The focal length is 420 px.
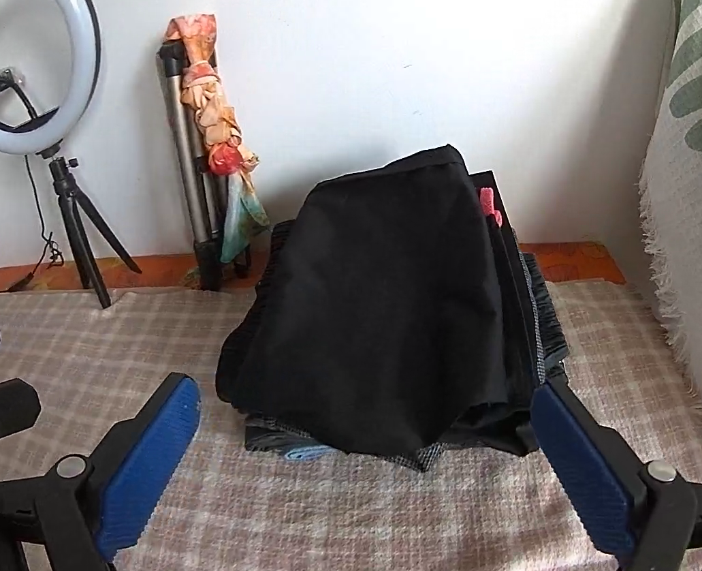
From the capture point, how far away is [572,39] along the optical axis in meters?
0.363

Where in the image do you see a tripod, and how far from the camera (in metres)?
(187, 160), 0.420 metres

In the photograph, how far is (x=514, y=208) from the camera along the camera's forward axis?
1.685ft

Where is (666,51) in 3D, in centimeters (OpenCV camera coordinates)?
(38.5, -27.9, 34.2)

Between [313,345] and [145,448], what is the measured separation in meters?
0.201

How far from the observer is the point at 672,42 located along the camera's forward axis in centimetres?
32.9

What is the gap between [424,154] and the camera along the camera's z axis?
0.371 meters

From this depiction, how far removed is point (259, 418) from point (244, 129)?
33.4 centimetres

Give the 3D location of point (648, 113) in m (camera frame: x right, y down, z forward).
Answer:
(0.379, -0.214, 0.403)

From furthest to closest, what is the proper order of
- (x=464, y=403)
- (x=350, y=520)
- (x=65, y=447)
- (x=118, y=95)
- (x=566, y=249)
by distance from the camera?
(x=566, y=249)
(x=118, y=95)
(x=65, y=447)
(x=350, y=520)
(x=464, y=403)

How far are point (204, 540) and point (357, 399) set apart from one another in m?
0.181

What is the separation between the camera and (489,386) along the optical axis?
22.2 cm

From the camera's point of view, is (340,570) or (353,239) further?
(353,239)

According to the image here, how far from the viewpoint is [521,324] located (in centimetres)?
26.0

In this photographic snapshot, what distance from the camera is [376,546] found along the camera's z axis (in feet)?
0.880

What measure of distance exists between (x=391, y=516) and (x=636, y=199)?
51.1 centimetres

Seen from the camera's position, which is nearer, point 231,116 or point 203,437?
point 203,437

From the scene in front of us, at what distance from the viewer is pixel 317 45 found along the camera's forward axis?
400 millimetres

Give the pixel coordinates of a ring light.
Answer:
(20,51)
